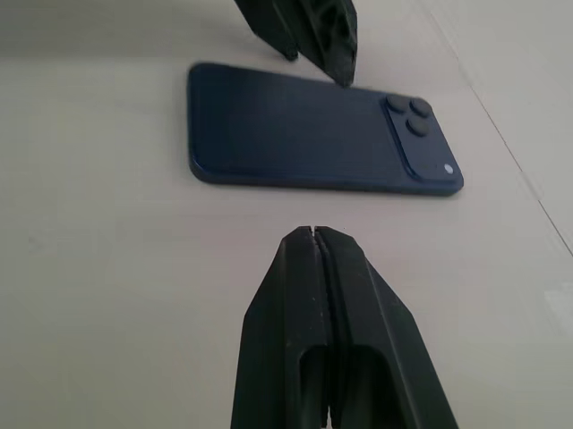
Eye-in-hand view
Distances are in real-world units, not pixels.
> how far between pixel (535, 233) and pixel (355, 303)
22.8 centimeters
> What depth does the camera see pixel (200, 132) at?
16.9 centimeters
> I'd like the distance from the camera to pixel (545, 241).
22.9 centimeters
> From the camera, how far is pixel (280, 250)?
8.2 centimeters
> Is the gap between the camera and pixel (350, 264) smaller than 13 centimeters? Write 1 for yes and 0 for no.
1
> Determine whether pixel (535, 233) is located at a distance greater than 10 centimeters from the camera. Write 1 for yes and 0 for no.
1
